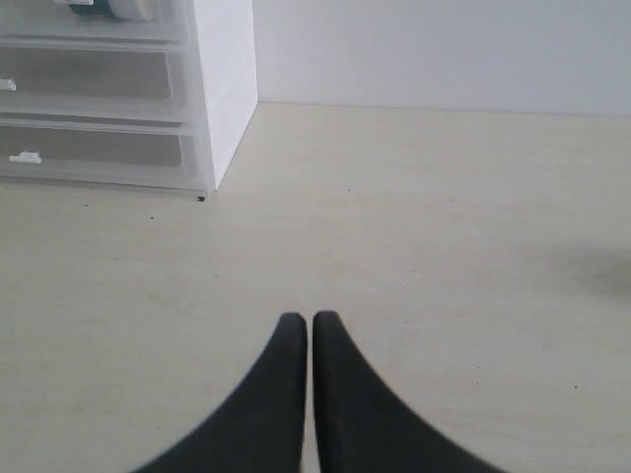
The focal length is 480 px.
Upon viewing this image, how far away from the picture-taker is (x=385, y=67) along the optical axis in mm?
635

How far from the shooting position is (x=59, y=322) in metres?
0.350

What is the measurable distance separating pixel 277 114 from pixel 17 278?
373 mm

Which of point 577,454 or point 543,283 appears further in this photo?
point 543,283

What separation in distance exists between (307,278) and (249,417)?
320mm

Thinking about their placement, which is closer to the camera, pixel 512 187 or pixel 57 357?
pixel 57 357

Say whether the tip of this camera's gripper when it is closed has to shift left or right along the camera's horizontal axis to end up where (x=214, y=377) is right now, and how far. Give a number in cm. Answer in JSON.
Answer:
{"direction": "left", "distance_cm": 6.4}

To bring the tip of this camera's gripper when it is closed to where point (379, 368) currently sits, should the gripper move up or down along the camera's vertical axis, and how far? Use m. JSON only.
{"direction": "down", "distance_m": 0.068}

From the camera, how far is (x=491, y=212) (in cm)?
47.2

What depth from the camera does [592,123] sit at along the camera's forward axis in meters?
0.643

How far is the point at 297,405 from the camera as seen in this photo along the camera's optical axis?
0.255 ft

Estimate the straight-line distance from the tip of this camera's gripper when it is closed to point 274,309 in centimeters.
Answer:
24.8

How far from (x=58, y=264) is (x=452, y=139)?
17.63 inches

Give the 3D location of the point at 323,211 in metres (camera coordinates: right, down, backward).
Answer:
(0.010, -0.005, -0.469)

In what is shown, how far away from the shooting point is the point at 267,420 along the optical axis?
0.072 metres

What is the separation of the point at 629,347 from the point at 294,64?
489 mm

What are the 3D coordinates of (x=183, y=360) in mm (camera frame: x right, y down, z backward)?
(-87, 96, -325)

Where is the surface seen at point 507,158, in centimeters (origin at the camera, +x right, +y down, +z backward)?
(22.3, -6.7, -56.4)

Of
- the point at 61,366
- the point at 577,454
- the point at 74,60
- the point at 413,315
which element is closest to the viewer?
the point at 577,454

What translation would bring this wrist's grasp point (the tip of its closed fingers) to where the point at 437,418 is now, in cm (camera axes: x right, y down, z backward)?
(7.4, 8.9, -17.4)

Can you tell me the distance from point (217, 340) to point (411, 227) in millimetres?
208

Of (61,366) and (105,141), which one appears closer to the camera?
(61,366)

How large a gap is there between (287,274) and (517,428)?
0.633ft

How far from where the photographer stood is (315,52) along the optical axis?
634 mm

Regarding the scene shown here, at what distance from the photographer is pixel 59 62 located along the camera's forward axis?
42.8 centimetres

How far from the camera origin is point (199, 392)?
305mm

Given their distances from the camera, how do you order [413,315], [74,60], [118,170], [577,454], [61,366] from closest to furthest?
[577,454], [61,366], [413,315], [74,60], [118,170]
